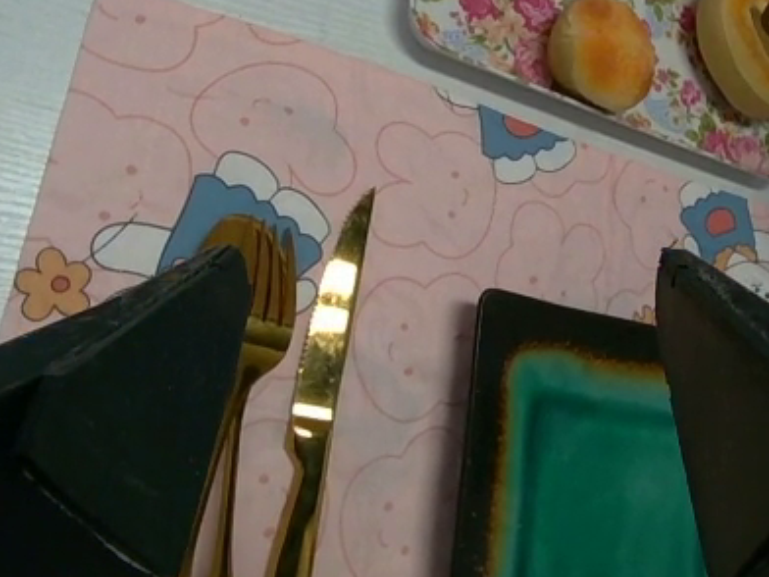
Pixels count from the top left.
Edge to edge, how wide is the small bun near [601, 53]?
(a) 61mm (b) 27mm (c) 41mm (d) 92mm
(a) 61mm
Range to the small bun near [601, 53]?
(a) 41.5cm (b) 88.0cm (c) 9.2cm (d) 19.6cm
(a) 41.5cm
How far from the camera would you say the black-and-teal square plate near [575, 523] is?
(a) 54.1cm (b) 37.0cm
(b) 37.0cm
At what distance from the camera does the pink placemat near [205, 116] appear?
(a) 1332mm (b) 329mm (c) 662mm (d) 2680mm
(b) 329mm
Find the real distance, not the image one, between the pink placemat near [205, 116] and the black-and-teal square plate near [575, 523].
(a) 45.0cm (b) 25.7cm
(b) 25.7cm
